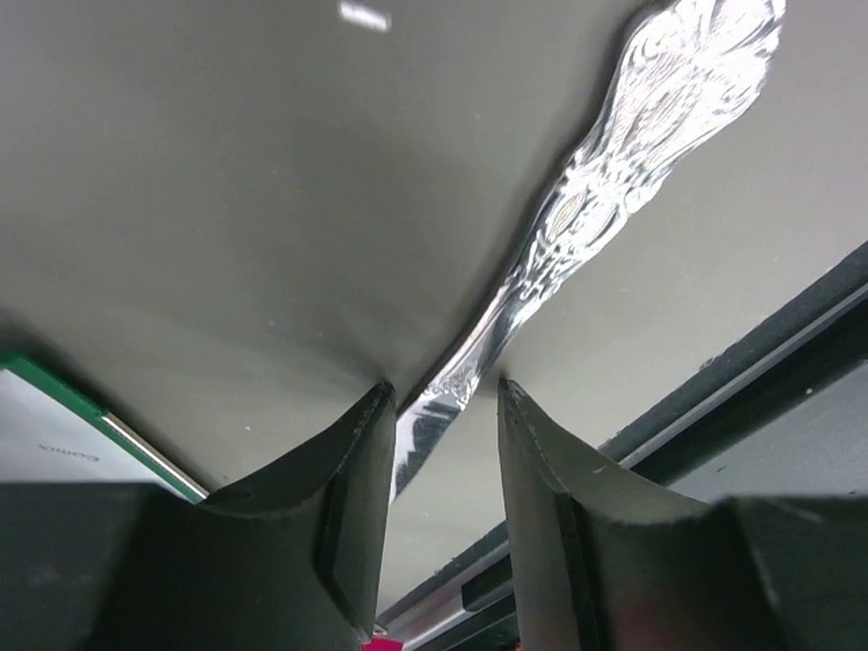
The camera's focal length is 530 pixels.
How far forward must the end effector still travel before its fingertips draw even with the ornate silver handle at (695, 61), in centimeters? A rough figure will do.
1 centimeter
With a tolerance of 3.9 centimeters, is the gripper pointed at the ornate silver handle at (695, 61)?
nope
